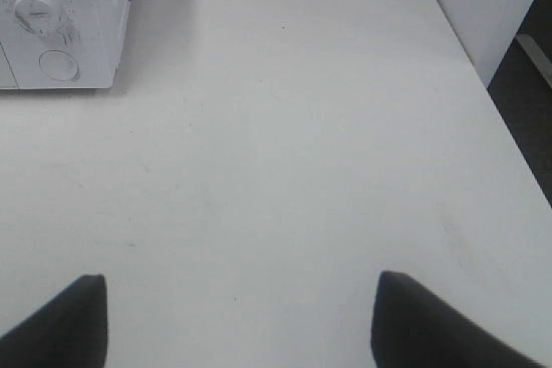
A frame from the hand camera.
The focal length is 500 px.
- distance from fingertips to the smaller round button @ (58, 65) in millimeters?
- roughly 426 millimetres
